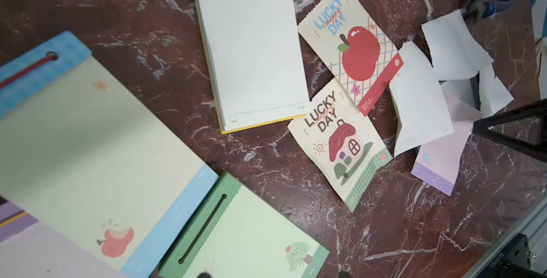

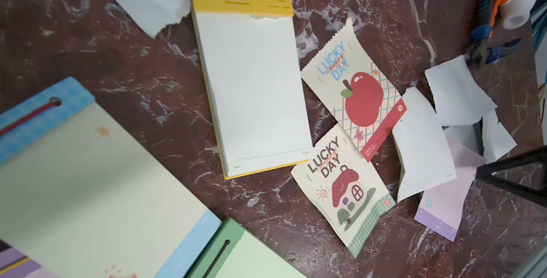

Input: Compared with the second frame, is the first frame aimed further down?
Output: Yes
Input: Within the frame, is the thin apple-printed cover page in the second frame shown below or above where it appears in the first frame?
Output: Below
